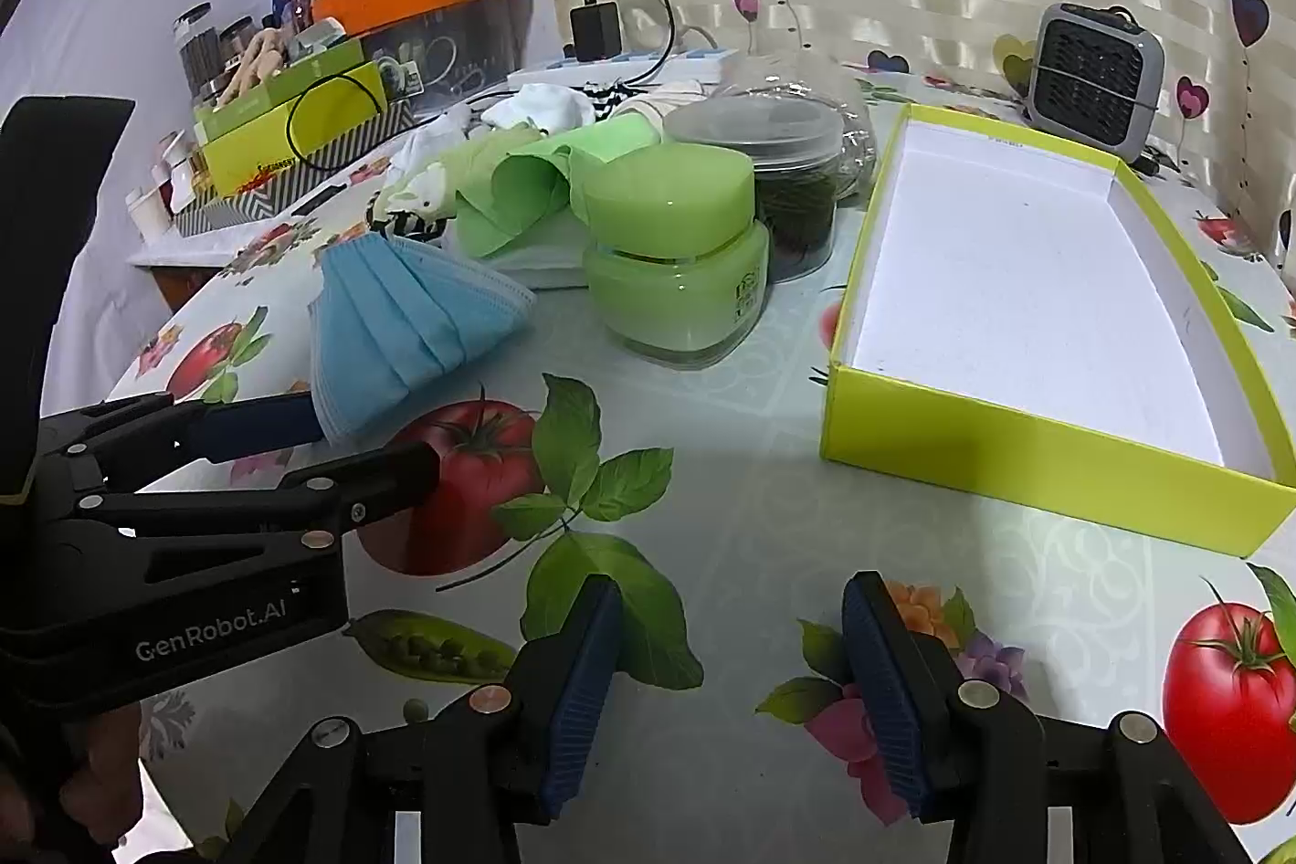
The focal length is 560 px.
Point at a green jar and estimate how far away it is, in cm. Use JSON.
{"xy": [677, 254], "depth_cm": 14.9}
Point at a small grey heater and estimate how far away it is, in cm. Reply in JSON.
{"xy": [1098, 68], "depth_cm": 30.6}
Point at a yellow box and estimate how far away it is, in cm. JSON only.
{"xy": [992, 216], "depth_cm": 25.1}
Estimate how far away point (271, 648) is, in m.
0.075
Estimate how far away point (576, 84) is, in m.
0.489
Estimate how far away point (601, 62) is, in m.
0.481
